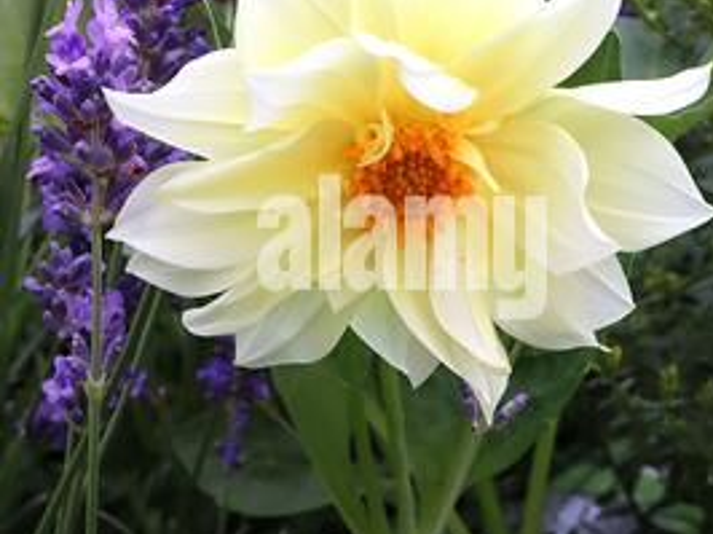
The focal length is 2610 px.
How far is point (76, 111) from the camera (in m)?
0.464
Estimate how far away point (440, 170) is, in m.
0.452
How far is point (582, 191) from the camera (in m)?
0.437
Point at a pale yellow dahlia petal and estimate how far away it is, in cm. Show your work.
Position in the image: (261, 173)
Edge pixels: (172, 199), (347, 143)
Size in the image = sqrt((347 - 172)^2 + (199 - 143)^2) = 184 px
Physical size: about 3.1 cm
Distance = focal length * physical size / size in the image = 2610 * 3.1 / 184 = 44.0 cm
